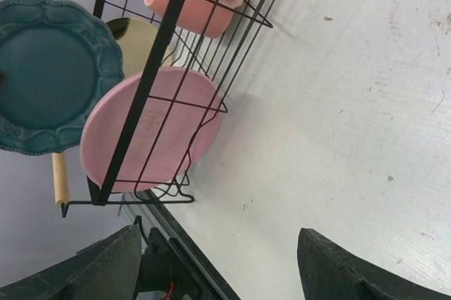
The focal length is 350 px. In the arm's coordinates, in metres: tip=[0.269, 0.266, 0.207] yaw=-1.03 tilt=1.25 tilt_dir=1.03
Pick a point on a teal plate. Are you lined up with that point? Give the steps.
Teal plate: at (38, 40)
Going straight down, the gripper lands at: (433, 233)
Error right in the picture ~ -0.313 m
Error up in the picture ~ 0.226 m
Picture right, in the arm's axes = (cos(yaw), sin(yaw)) = (cos(-1.03), sin(-1.03)) = (0.515, -0.857)
Picture up, in the arm's axes = (-sin(yaw), cos(yaw)) = (0.857, 0.515)
Move = error right * picture right + error up * picture up = -0.313 * (0.515, -0.857) + 0.226 * (0.857, 0.515) = (0.032, 0.385) m
New position = tip + move = (0.269, 0.266) + (0.032, 0.385) = (0.301, 0.651) m
Distance to move = sqrt(0.032**2 + 0.385**2) = 0.386 m
Lined up (within 0.02 m)? 0.386 >= 0.02, so no
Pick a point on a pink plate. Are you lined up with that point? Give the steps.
Pink plate: at (104, 123)
Going straight down, the gripper lands at: (433, 233)
Error right in the picture ~ -0.257 m
Error up in the picture ~ 0.122 m
Picture right, in the arm's axes = (cos(yaw), sin(yaw)) = (cos(-1.03), sin(-1.03)) = (0.515, -0.857)
Picture up, in the arm's axes = (-sin(yaw), cos(yaw)) = (0.857, 0.515)
Move = error right * picture right + error up * picture up = -0.257 * (0.515, -0.857) + 0.122 * (0.857, 0.515) = (-0.028, 0.283) m
New position = tip + move = (0.269, 0.266) + (-0.028, 0.283) = (0.241, 0.549) m
Distance to move = sqrt((-0.028)**2 + 0.283**2) = 0.284 m
Lined up (within 0.02 m)? 0.284 >= 0.02, so no
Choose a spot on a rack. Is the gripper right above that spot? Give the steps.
Rack: at (209, 56)
Going straight down, the gripper lands at: (433, 233)
Error right in the picture ~ -0.302 m
Error up in the picture ~ 0.275 m
Picture right, in the arm's axes = (cos(yaw), sin(yaw)) = (cos(-1.03), sin(-1.03)) = (0.515, -0.857)
Picture up, in the arm's axes = (-sin(yaw), cos(yaw)) = (0.857, 0.515)
Move = error right * picture right + error up * picture up = -0.302 * (0.515, -0.857) + 0.275 * (0.857, 0.515) = (0.080, 0.400) m
New position = tip + move = (0.269, 0.266) + (0.080, 0.400) = (0.349, 0.666) m
Distance to move = sqrt(0.080**2 + 0.400**2) = 0.408 m
Lined up (within 0.02 m)? 0.408 >= 0.02, so no
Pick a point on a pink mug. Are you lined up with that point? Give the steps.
Pink mug: at (196, 16)
Going straight down, the gripper lands at: (433, 233)
Error right in the picture ~ -0.239 m
Error up in the picture ~ 0.282 m
Picture right, in the arm's axes = (cos(yaw), sin(yaw)) = (cos(-1.03), sin(-1.03)) = (0.515, -0.857)
Picture up, in the arm's axes = (-sin(yaw), cos(yaw)) = (0.857, 0.515)
Move = error right * picture right + error up * picture up = -0.239 * (0.515, -0.857) + 0.282 * (0.857, 0.515) = (0.119, 0.350) m
New position = tip + move = (0.269, 0.266) + (0.119, 0.350) = (0.388, 0.616) m
Distance to move = sqrt(0.119**2 + 0.350**2) = 0.370 m
Lined up (within 0.02 m)? 0.370 >= 0.02, so no
